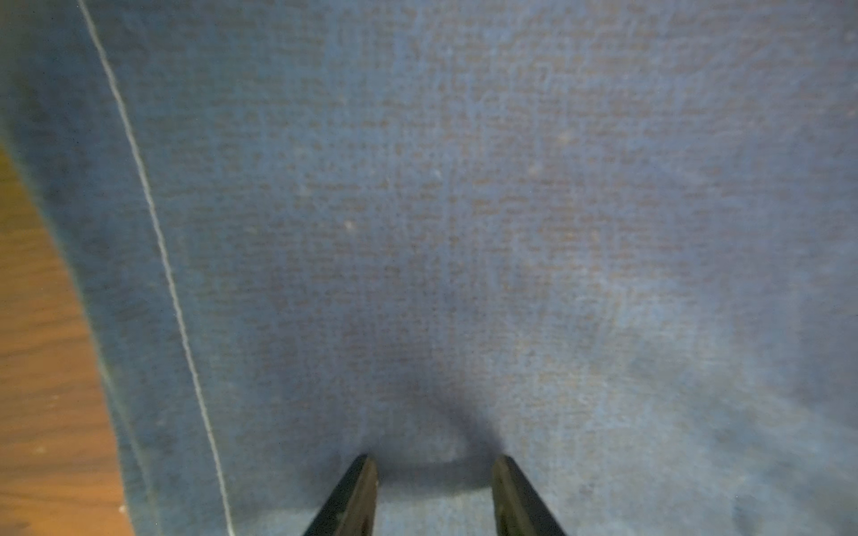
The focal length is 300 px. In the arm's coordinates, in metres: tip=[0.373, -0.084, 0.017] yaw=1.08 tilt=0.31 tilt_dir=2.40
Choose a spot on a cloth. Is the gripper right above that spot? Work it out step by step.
Cloth: pixel (433, 235)
Going straight down, the gripper lands at: (428, 443)
Gap right in the picture ≈ 0.001 m
Gap up in the picture ≈ 0.062 m
Picture right, in the arm's axes = (cos(yaw), sin(yaw)) = (cos(1.08), sin(1.08)) = (0.471, 0.882)
Picture up, in the arm's axes = (-sin(yaw), cos(yaw)) = (-0.882, 0.471)
Move = gap right · picture right + gap up · picture up = 0.001 · (0.471, 0.882) + 0.062 · (-0.882, 0.471) = (-0.054, 0.030) m
New position = tip + move = (0.373, -0.084) + (-0.054, 0.030) = (0.319, -0.054) m
Distance to move = √((-0.054)² + 0.030²) = 0.062 m
Lined up (within 0.02 m)? 0.062 ≥ 0.02, so no
